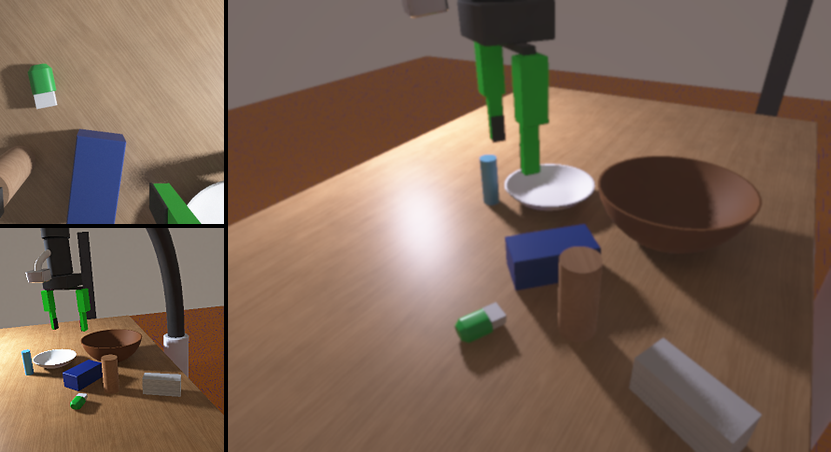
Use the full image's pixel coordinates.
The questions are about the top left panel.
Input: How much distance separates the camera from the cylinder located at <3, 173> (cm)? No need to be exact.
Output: 20 cm
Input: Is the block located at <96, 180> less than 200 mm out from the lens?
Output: nope
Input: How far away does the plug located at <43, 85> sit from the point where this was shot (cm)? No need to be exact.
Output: 25 cm
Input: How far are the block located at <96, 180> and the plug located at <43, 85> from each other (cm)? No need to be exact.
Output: 12 cm
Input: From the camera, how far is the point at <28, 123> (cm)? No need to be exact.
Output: 28 cm
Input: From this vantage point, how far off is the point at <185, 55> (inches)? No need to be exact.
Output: 11 in
